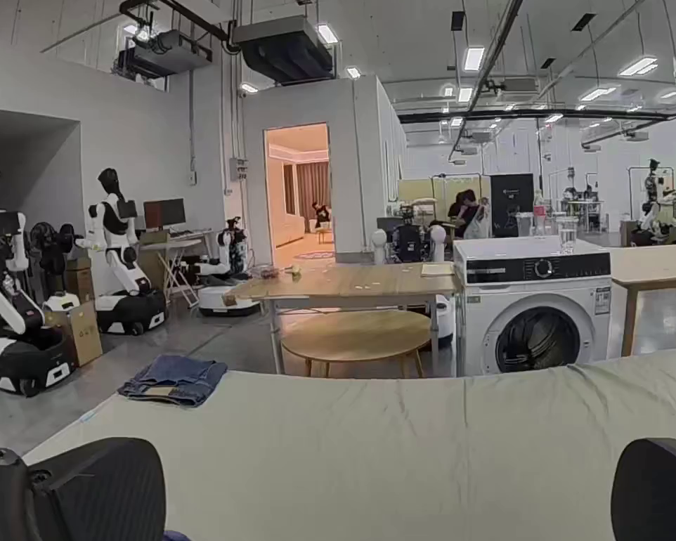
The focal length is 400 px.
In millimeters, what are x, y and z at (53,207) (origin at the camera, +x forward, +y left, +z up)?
(4370, 3734, 744)

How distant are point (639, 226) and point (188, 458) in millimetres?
6909

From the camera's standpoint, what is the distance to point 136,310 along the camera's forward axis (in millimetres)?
3396

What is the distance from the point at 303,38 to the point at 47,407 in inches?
197.75

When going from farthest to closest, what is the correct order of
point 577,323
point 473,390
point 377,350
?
point 377,350 → point 577,323 → point 473,390

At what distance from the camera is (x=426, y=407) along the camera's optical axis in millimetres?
939

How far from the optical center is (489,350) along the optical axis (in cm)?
143.6

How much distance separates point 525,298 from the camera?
1359 millimetres

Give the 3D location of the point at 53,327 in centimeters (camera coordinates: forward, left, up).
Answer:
(246.3, 208.0, -44.0)

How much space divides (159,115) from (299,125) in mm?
2295

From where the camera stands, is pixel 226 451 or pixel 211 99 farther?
pixel 211 99

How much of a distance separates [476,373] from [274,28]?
5.02m

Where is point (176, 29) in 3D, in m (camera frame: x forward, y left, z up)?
(4.577, 2.301, 3.223)

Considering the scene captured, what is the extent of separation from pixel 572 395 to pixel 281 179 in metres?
6.60

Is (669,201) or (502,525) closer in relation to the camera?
(502,525)

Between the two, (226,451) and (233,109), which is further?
(233,109)

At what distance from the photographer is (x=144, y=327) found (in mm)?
3470

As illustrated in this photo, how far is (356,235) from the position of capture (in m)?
6.51

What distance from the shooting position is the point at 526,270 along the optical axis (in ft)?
4.39

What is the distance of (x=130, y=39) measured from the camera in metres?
4.67

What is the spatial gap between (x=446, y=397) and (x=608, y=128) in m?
8.27

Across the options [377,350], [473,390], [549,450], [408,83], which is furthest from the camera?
[408,83]

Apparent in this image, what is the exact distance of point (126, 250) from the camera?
3530 millimetres
